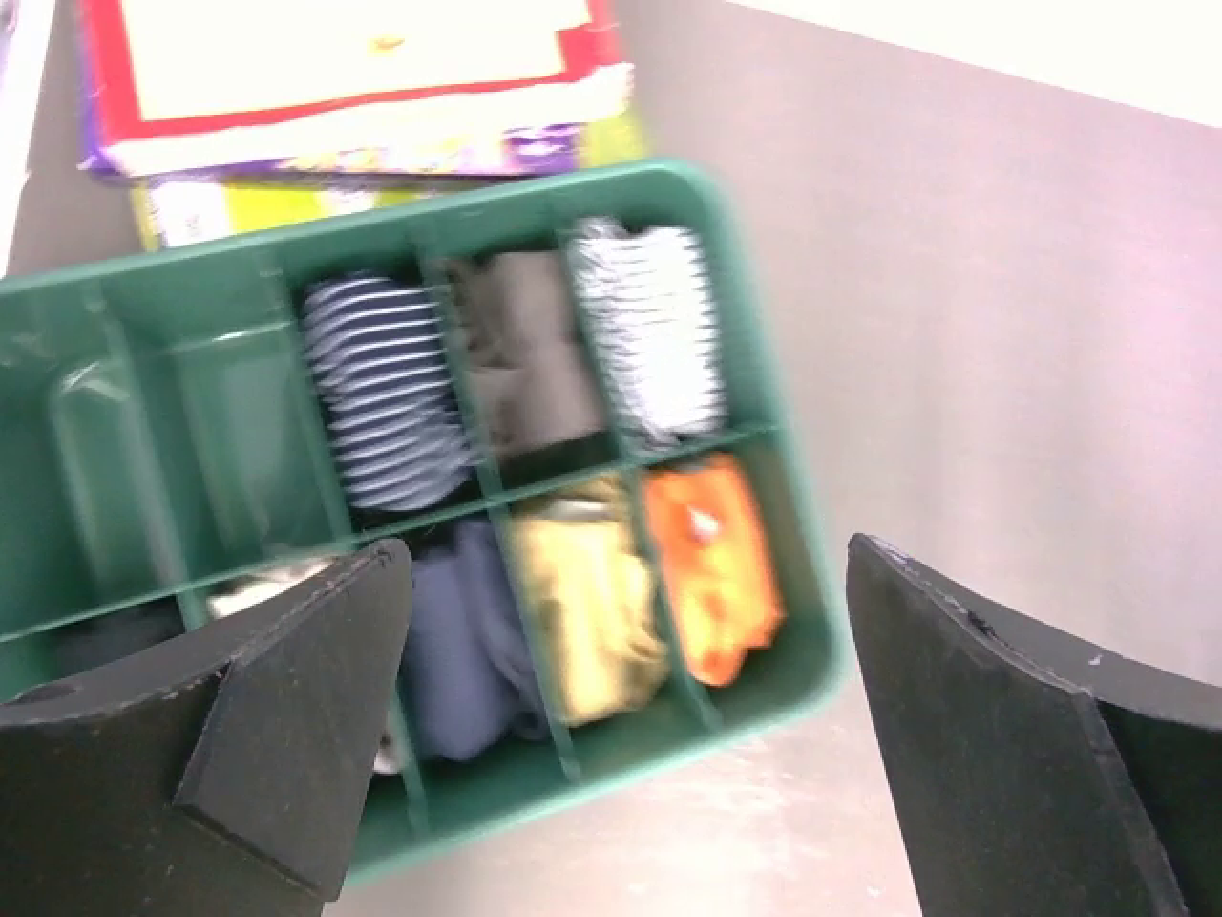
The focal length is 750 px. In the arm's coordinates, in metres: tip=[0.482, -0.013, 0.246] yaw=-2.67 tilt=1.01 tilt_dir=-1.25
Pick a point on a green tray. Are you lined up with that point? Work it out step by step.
Green tray: at (191, 440)
Where the gripper would land if lowered straight down: (535, 554)
Gap right in the picture ≈ -0.151 m
Gap up in the picture ≈ 0.051 m
Picture right, in the arm's axes = (cos(yaw), sin(yaw)) = (cos(-2.67), sin(-2.67)) = (-0.891, -0.454)
Picture up, in the arm's axes = (-sin(yaw), cos(yaw)) = (0.454, -0.891)
Move = gap right × picture right + gap up × picture up = -0.151 × (-0.891, -0.454) + 0.051 × (0.454, -0.891) = (0.158, 0.023) m
Target = tip + move = (0.482, -0.013) + (0.158, 0.023) = (0.640, 0.010) m
Distance to move = √(0.158² + 0.023²) = 0.160 m
Lined up (within 0.02 m)? 0.160 ≥ 0.02, so no
